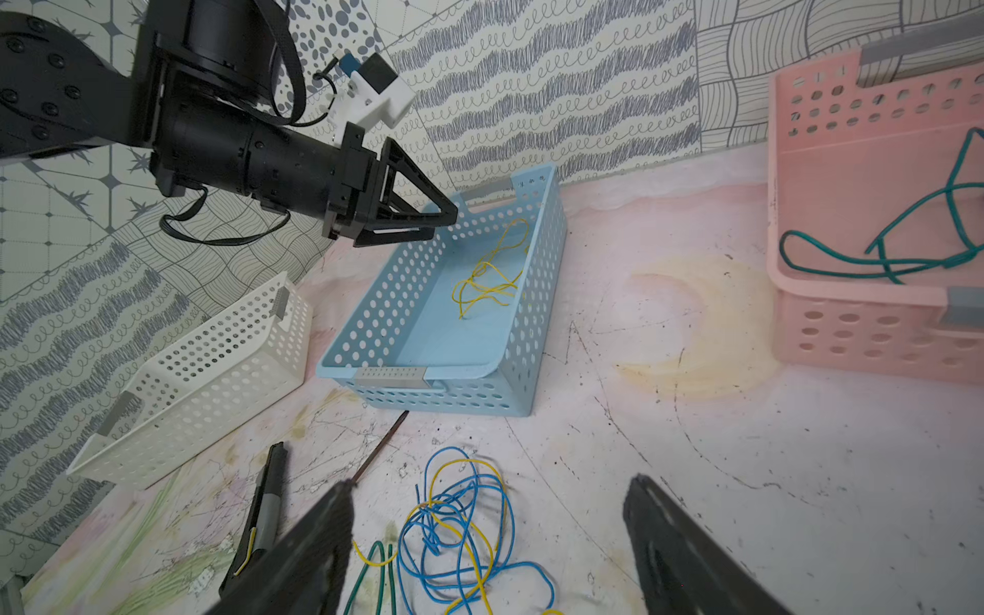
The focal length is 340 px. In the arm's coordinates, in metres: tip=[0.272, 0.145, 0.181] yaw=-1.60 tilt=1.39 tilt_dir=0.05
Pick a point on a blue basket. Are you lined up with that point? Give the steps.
Blue basket: pixel (415, 357)
Going straight down, the gripper lands: below the picture
Gap right in the picture ≈ -0.165 m
Gap up in the picture ≈ 0.245 m
Picture right, in the arm's axes = (cos(yaw), sin(yaw)) = (cos(-1.60), sin(-1.60)) = (-0.029, -1.000)
Picture up, in the arm's axes = (-sin(yaw), cos(yaw)) = (1.000, -0.029)
Move = gap right · picture right + gap up · picture up = -0.165 · (-0.029, -1.000) + 0.245 · (1.000, -0.029) = (0.250, 0.158) m
Goal = tip + move = (0.272, 0.145) + (0.250, 0.158) = (0.522, 0.303) m
Length of the move = √(0.250² + 0.158²) = 0.296 m
Lined up (within 0.02 m)? 0.296 ≥ 0.02, so no
